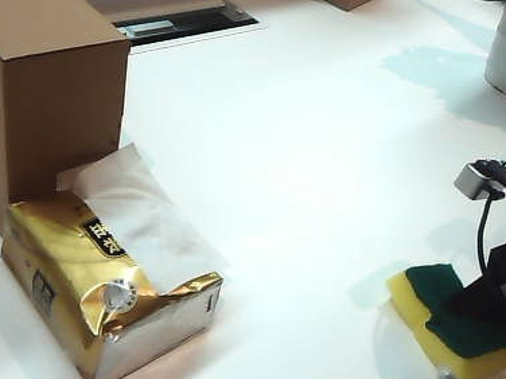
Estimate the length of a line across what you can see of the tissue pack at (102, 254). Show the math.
Real size ≈ 13.9 cm
Edge pixels: (61, 192), (167, 351)
Apparent size = √((167 - 61)² + (351 - 192)²) = 191 px
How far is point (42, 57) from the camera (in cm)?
39.0
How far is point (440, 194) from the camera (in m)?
0.689
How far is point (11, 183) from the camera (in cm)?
43.7
